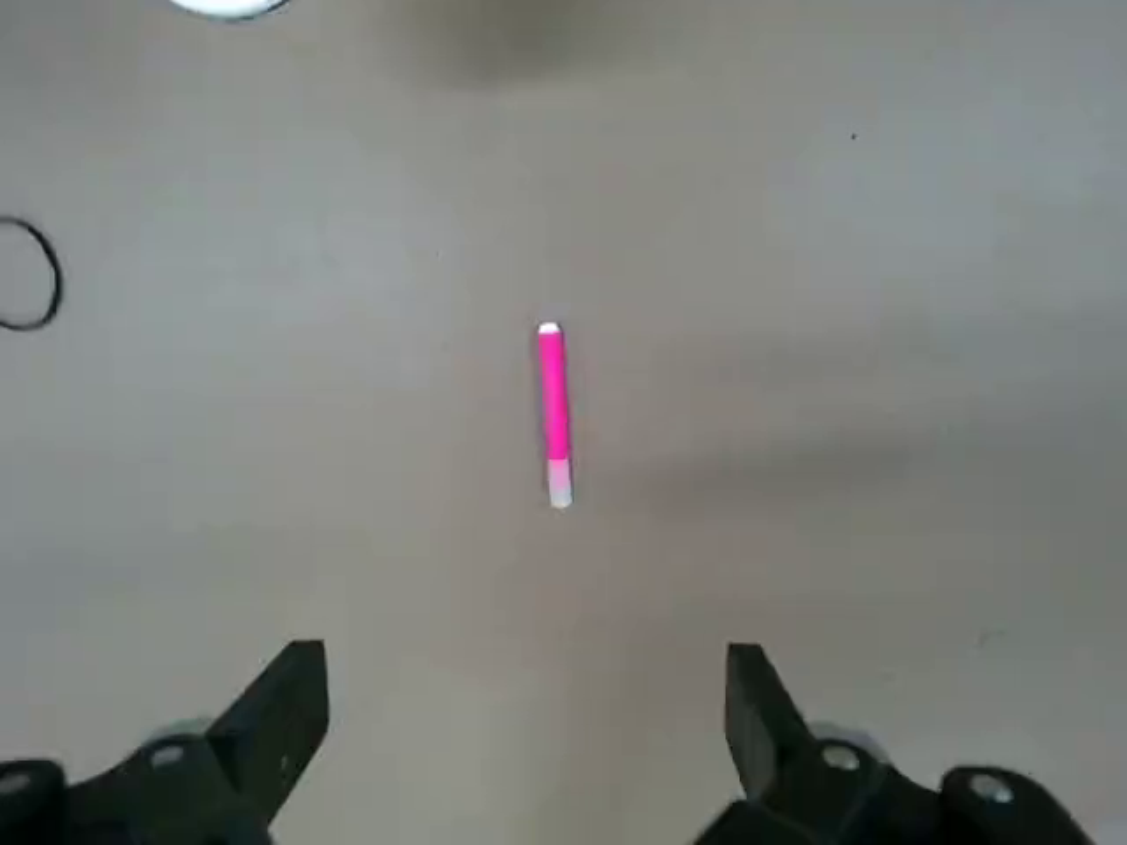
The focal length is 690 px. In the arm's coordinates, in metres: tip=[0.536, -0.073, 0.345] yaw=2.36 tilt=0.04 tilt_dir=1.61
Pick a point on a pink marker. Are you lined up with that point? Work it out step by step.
Pink marker: at (553, 360)
Where the gripper would land: (549, 431)
Offset right in the image: about 0.004 m
Offset up in the image: about 0.051 m
Image right, in the arm's axes = (cos(yaw), sin(yaw)) = (cos(2.36), sin(2.36)) = (-0.710, 0.704)
Image up, in the arm's axes = (-sin(yaw), cos(yaw)) = (-0.704, -0.710)
Move = offset right * image right + offset up * image up = 0.004 * (-0.710, 0.704) + 0.051 * (-0.704, -0.710) = (-0.039, -0.033) m
Goal = tip + move = (0.536, -0.073) + (-0.039, -0.033) = (0.497, -0.106) m
Distance to move = sqrt((-0.039)^2 + (-0.033)^2) = 0.051 m
Lined up (within 0.02 m)? 0.051 >= 0.02, so no
